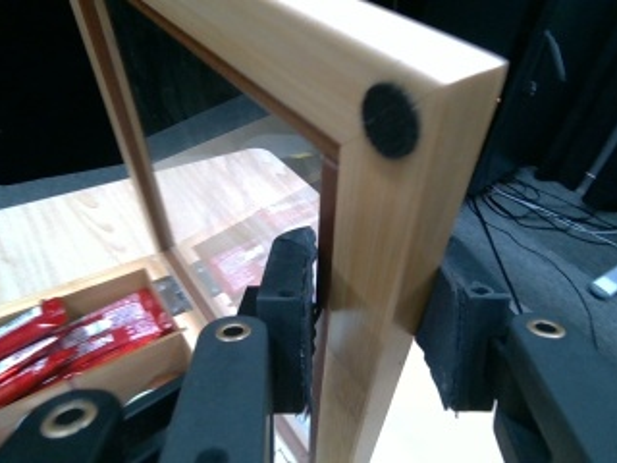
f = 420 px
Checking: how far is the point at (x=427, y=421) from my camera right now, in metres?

0.331m

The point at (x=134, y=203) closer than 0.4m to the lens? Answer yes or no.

no

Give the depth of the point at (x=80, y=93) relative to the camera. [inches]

54.2in

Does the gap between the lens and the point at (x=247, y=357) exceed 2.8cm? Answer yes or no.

yes

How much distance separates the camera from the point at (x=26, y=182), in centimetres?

144.3cm

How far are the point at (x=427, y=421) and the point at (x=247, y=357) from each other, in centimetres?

31.8cm

